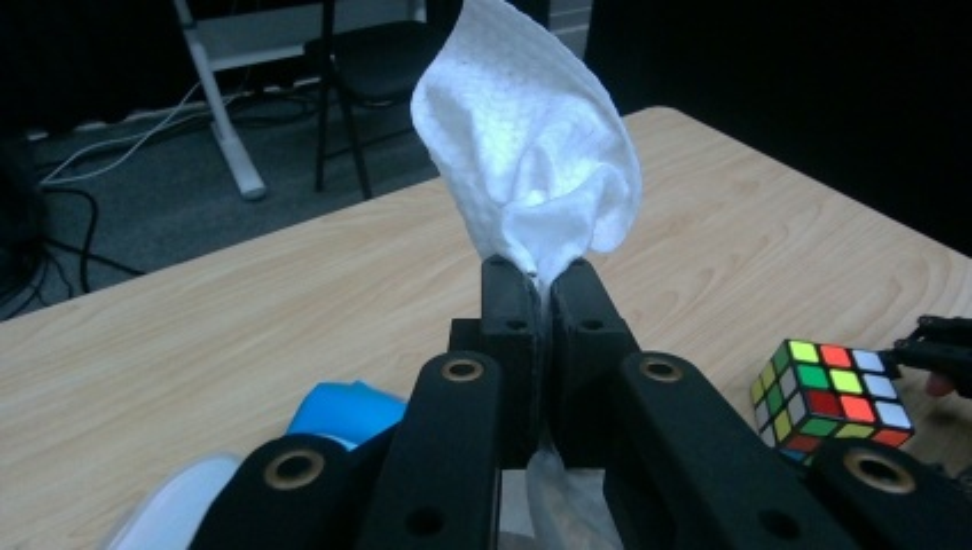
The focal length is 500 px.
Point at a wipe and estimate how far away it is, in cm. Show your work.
Pixel: (514, 113)
Edge pixels: (445, 180), (609, 98)
Size in pixels = √((609 - 445)² + (180 - 98)²) = 183 px
True size ≈ 4.3 cm
Depth = focal length · true size / size in pixels = 500 · 4.3 / 183 = 11.7 cm
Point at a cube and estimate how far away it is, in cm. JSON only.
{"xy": [824, 395], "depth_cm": 27.5}
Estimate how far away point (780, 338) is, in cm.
38.2
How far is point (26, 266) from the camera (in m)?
1.191
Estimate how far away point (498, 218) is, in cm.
10.8
